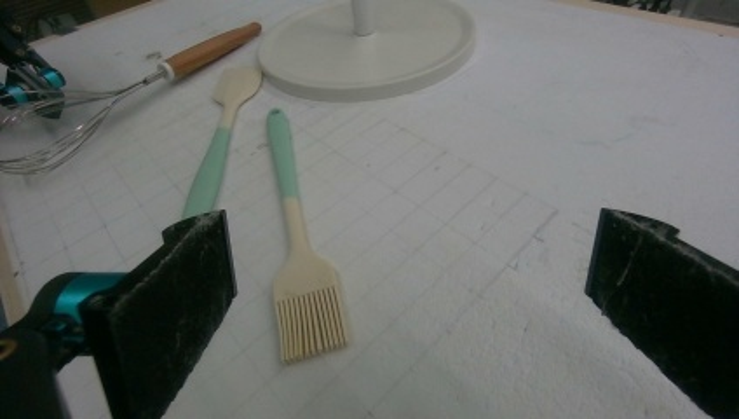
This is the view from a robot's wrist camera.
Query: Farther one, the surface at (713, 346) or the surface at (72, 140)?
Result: the surface at (72, 140)
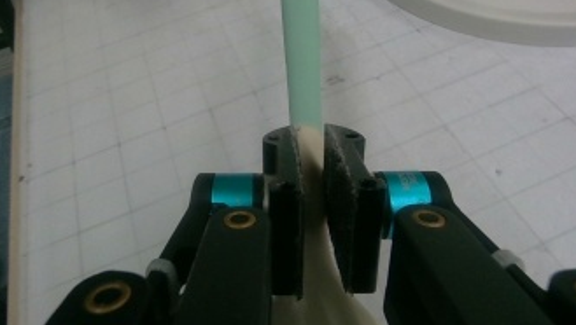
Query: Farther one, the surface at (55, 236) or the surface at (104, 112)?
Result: the surface at (104, 112)
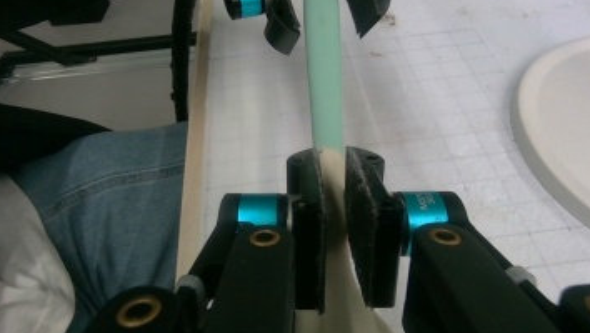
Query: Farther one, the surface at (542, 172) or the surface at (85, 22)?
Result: the surface at (85, 22)
